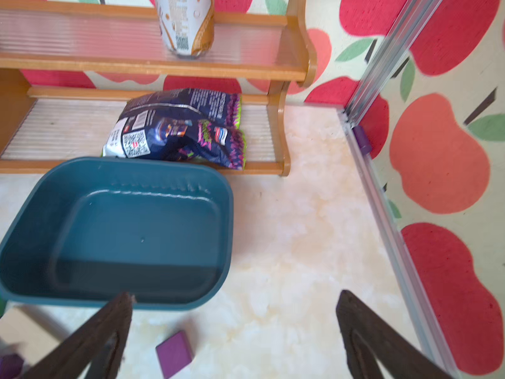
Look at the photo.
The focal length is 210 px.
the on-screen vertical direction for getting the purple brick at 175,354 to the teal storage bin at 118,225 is up
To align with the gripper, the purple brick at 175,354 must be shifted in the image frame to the right.
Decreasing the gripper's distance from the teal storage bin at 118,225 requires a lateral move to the left.
